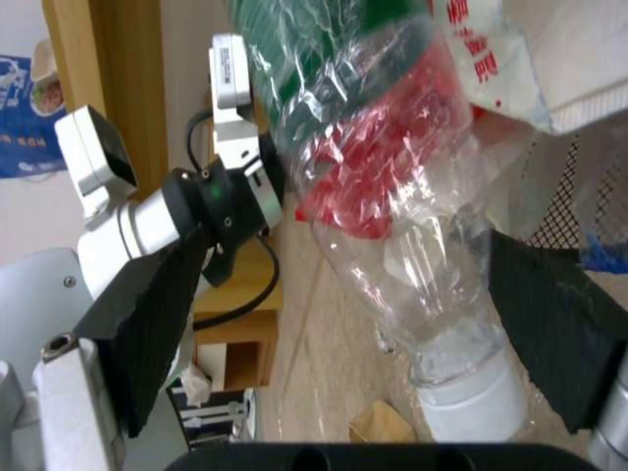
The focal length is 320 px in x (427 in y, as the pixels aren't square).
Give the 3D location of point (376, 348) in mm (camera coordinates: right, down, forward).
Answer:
(151, 202, 752)

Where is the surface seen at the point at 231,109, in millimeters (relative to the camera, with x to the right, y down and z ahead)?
(-50, -58, 199)

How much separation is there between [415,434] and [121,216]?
1.969ft

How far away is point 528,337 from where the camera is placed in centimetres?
9.4

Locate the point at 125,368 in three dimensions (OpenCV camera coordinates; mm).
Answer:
(-46, 25, 79)

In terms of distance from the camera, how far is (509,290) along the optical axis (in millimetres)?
102

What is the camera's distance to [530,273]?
0.09m

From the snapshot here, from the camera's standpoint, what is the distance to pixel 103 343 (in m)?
0.07

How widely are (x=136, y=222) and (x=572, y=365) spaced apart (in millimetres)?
237

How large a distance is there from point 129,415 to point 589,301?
0.12 m

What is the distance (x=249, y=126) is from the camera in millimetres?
202

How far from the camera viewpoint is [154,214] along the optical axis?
220 mm

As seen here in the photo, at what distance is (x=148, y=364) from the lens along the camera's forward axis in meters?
0.09

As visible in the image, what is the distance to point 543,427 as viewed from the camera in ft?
1.18

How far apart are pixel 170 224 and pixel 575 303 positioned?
0.705ft

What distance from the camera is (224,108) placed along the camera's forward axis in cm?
19.8
